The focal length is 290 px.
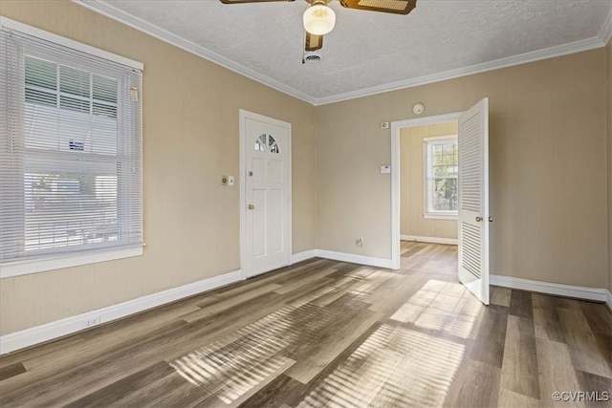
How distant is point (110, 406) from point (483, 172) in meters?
3.46

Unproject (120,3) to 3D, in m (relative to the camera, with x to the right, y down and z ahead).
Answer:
(-1.56, -1.68, 2.45)

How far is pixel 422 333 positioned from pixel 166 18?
11.6 feet

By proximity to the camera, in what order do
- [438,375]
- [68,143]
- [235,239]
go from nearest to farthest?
[438,375]
[68,143]
[235,239]

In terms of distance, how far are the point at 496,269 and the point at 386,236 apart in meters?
1.43

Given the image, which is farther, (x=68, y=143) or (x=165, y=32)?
(x=165, y=32)

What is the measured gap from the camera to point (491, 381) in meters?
1.77

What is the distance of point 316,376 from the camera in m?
1.83

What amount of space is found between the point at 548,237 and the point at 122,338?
4.33 metres

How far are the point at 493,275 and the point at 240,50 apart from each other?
4005 mm

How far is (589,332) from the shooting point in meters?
2.37

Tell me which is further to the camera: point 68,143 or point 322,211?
point 322,211

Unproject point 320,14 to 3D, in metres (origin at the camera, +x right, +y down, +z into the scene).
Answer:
(0.09, -1.09, 1.69)

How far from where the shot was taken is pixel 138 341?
2.27 meters

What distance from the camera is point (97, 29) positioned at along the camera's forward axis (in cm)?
249

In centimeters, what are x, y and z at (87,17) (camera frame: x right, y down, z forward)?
(-182, -155, 244)

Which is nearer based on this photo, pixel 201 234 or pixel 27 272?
pixel 27 272

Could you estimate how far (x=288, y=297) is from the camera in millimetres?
3209

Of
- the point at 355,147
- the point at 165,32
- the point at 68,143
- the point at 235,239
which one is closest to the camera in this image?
the point at 68,143

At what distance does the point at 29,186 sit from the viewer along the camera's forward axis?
2.16 metres

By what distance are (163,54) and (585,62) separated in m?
4.40

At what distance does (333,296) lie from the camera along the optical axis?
3229mm

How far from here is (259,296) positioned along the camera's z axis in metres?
3.24
